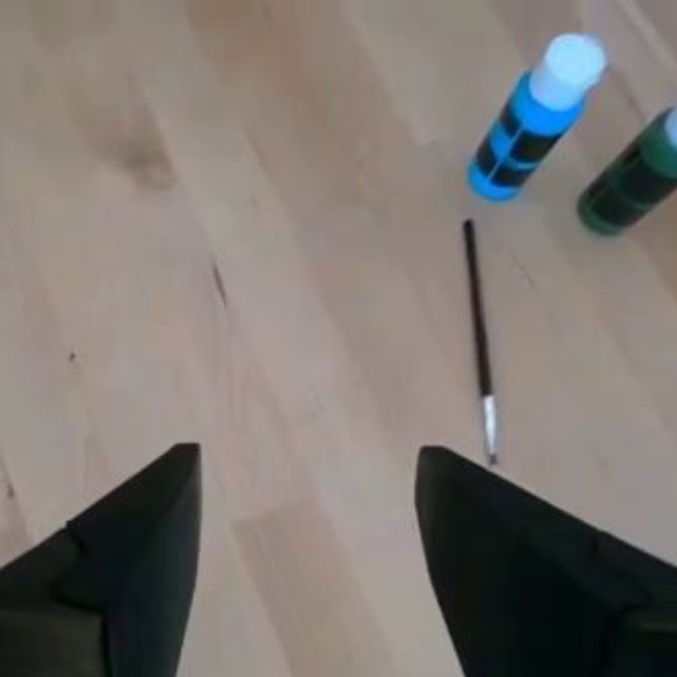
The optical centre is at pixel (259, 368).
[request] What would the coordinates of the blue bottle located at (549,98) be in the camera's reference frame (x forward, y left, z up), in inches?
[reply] (12.2, -5.5, 4.9)
